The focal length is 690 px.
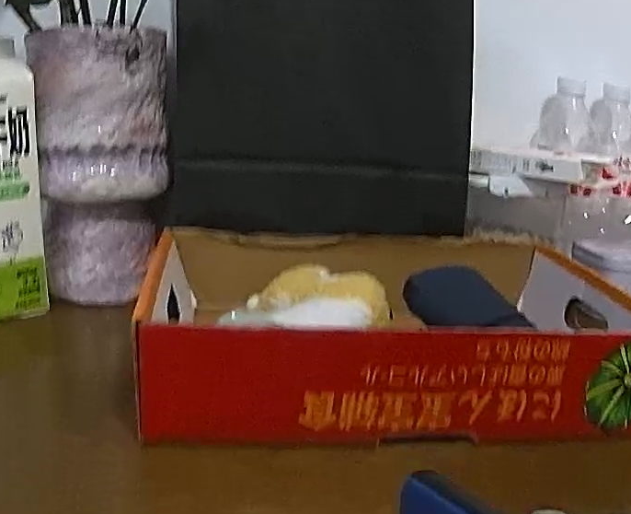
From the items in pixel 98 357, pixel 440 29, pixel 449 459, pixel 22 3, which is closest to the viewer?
pixel 449 459

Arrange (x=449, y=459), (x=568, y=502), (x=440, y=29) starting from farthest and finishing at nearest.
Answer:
(x=440, y=29) > (x=449, y=459) > (x=568, y=502)

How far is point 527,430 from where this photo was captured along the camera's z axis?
382 millimetres

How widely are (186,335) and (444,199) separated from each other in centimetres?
32.4

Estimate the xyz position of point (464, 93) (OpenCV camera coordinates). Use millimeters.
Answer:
(130, -139, 571)

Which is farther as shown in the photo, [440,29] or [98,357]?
[440,29]

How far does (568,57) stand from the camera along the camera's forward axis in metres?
0.706

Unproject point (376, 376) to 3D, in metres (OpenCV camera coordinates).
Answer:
(0.033, 0.062, 0.358)

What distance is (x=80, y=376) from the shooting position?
435mm

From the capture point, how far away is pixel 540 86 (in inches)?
27.93

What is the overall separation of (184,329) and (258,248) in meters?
0.230

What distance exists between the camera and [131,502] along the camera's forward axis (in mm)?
303

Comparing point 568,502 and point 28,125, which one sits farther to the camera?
point 28,125

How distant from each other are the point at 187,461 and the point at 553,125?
0.547m

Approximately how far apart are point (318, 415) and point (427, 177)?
11.42 inches

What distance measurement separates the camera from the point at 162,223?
0.606m

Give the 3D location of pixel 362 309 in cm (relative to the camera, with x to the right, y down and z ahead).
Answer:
(3.2, 3.5, 45.9)

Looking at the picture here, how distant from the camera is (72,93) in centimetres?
51.8

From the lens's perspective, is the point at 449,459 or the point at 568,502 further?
the point at 449,459

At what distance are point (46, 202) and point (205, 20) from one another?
0.214 meters

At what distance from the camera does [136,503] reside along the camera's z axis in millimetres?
303

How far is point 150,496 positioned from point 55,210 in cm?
33.2

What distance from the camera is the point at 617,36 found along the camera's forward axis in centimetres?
70.8
